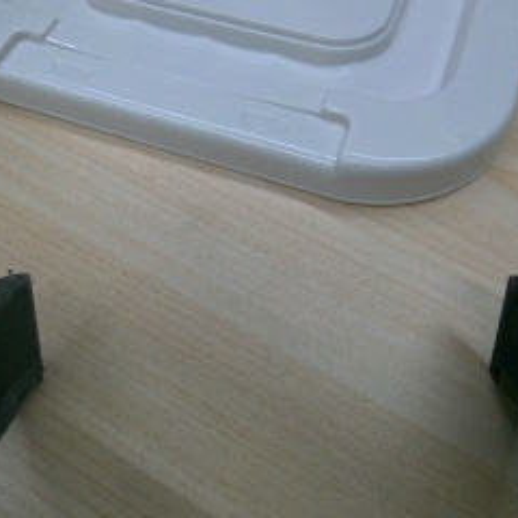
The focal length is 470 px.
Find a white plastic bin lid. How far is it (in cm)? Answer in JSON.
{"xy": [346, 98], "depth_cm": 11.4}
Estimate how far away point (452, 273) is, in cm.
10.7
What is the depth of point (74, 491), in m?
0.086
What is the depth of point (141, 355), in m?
0.098
